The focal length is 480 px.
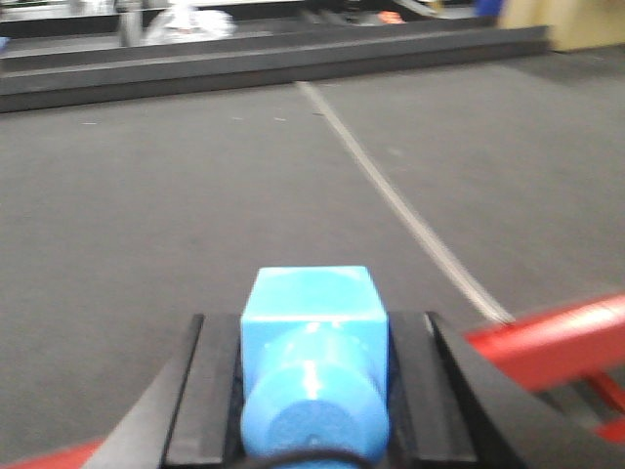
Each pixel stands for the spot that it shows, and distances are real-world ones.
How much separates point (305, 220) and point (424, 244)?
7.17 inches

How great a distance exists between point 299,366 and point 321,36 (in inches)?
58.31

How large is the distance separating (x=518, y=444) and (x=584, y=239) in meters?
0.726

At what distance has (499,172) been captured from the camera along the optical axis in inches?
33.93

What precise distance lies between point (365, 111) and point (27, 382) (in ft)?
2.718

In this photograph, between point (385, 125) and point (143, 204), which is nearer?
point (143, 204)

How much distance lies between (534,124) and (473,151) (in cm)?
20.2

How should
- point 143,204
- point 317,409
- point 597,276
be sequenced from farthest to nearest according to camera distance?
point 143,204
point 597,276
point 317,409

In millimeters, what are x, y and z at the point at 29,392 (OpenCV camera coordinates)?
(-280, 174, 490)

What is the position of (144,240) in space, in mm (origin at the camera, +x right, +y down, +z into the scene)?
(-240, 31, 705)

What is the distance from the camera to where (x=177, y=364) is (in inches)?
3.86

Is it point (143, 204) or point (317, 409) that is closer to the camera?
point (317, 409)

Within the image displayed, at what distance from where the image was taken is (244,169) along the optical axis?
87.7 centimetres

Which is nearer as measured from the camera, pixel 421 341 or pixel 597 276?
pixel 421 341

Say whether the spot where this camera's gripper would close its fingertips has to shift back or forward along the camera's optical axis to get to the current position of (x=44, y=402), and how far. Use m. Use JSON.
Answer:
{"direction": "forward", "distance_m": 0.359}

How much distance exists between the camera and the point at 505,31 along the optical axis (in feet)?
4.593

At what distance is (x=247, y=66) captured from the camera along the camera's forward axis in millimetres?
1242

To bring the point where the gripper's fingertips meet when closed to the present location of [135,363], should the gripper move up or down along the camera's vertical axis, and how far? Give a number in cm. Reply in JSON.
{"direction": "down", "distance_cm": 12.4}

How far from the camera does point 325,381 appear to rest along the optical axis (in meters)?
0.083

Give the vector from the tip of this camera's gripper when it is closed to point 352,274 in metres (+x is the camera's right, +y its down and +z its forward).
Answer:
(0.011, -0.016, 0.003)

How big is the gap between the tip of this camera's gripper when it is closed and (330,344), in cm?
2.8

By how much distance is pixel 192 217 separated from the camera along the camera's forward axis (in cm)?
75.3

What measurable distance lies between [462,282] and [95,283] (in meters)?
0.473

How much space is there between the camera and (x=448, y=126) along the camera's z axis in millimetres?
1021

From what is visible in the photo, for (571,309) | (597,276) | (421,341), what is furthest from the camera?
(597,276)

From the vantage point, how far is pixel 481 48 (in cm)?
139.5

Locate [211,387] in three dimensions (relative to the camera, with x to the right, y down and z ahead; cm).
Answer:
(-1.8, 3.2, 9.1)
